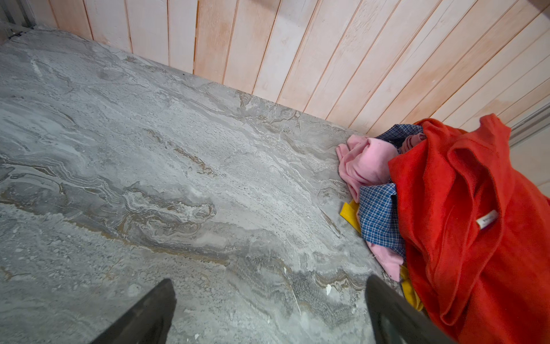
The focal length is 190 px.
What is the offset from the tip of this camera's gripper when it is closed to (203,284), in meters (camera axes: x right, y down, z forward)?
(-0.069, 0.054, 0.107)

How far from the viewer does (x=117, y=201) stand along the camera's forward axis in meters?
0.216

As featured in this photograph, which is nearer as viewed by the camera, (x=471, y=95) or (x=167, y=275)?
(x=167, y=275)

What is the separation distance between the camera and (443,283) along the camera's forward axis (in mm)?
244

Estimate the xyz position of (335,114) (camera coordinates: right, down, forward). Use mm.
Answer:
(174, -154, 515)

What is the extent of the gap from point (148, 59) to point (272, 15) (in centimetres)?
25.3

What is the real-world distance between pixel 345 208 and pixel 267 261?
168 mm

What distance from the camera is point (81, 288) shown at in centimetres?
16.7

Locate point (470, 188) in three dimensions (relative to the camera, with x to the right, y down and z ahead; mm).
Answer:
(250, 14, 240)

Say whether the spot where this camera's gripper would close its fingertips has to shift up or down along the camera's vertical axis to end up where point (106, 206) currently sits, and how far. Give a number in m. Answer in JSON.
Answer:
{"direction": "up", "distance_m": 0.021}

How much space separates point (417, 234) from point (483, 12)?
0.441 metres

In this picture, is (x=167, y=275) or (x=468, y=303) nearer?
(x=167, y=275)

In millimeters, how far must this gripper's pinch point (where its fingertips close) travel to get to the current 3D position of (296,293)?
158

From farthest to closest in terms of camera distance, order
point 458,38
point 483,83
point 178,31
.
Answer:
point 483,83
point 458,38
point 178,31

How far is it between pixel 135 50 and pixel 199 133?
0.237m

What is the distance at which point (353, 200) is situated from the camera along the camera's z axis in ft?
1.159

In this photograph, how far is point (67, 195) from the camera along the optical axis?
0.662 ft

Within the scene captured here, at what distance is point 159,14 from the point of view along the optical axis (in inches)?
13.64

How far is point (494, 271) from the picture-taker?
0.233 metres

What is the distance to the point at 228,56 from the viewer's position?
40.1cm

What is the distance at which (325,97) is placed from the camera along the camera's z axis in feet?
1.571

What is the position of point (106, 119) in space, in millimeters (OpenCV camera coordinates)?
(-228, -75, 269)

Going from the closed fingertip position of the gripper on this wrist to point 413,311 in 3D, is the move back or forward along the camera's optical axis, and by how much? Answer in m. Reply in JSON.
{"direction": "back", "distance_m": 0.026}

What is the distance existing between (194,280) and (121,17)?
0.438m

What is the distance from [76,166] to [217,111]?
0.702 feet

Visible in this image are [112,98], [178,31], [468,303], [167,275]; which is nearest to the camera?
[167,275]
